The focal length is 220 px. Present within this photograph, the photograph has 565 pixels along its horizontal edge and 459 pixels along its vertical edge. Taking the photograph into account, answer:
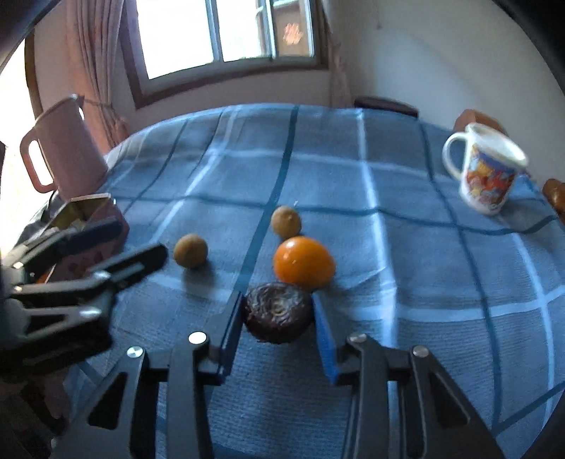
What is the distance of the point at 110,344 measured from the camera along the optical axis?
62 mm

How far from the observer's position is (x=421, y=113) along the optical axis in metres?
1.543

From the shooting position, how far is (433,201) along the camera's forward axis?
0.201m

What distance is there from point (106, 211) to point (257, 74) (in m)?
1.564

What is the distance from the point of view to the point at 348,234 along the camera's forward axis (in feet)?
0.572

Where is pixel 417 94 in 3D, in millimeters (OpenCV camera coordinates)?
(1422, -1476, 1437)

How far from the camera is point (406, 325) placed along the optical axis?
0.369 ft

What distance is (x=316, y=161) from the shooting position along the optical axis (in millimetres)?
264

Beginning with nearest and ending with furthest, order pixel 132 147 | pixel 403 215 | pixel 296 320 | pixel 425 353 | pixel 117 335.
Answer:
pixel 425 353 < pixel 296 320 < pixel 117 335 < pixel 403 215 < pixel 132 147

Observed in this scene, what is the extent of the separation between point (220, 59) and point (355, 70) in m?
1.581

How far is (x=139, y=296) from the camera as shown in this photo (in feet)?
0.485

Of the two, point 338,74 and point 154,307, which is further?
point 338,74

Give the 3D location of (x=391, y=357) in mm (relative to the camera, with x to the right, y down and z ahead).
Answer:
(45, 44, 66)

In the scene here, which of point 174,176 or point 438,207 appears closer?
point 438,207

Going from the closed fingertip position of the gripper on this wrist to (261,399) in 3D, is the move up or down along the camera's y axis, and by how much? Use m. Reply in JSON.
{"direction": "down", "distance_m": 0.051}

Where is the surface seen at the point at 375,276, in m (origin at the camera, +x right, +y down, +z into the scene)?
(0.071, 0.025, 0.140)

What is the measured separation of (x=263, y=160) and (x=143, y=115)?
106.4cm

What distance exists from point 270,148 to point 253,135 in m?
0.043

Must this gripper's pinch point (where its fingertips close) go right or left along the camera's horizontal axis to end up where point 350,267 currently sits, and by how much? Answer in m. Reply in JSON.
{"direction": "right", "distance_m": 0.054}

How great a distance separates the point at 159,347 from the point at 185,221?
0.127 m

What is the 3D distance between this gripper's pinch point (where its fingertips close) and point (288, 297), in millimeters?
21

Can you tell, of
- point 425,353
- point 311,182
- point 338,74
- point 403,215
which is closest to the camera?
point 425,353

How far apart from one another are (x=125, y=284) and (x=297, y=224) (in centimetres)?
13.1

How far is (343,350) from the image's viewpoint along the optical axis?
0.071m

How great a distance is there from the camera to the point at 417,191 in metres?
0.214

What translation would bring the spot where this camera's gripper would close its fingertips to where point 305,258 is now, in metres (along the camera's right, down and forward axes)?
(0.017, -0.026, 0.001)
